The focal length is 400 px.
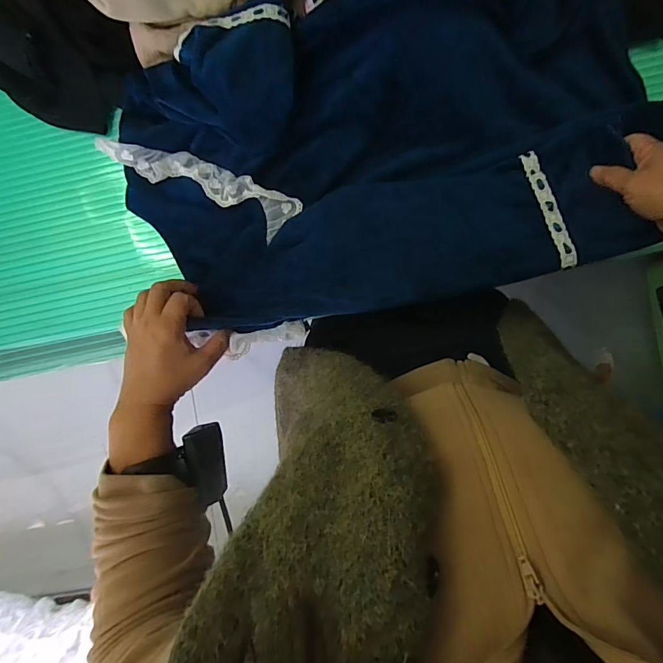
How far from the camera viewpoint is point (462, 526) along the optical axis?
21.9 centimetres

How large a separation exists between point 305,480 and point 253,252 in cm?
27.3

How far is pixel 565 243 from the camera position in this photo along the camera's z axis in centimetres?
40.3

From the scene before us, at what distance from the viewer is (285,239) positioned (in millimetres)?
434

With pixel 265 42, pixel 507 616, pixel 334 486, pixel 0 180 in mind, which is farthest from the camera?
pixel 0 180

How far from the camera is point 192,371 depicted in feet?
1.37

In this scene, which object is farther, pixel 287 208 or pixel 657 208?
pixel 287 208

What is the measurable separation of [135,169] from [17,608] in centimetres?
93.8

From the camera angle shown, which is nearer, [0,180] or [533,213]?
[533,213]

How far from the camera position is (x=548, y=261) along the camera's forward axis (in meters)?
0.42

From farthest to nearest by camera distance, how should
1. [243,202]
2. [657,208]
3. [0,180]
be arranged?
1. [0,180]
2. [243,202]
3. [657,208]

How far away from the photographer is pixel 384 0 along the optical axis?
36.9 cm

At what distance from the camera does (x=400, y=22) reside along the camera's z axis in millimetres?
377

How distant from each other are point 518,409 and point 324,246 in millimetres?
250

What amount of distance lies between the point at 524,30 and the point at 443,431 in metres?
0.42

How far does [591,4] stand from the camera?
0.36 m

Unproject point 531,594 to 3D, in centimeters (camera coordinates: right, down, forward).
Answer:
(8.8, 11.2, 18.3)

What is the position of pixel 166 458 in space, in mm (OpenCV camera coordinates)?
(-153, 115, 406)

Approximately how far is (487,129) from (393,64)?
126 millimetres

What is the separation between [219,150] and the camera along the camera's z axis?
0.46 m

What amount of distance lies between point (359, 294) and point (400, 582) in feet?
0.97

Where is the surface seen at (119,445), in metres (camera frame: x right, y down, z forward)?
(-0.188, 0.097, 0.388)

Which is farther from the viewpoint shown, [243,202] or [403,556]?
[243,202]
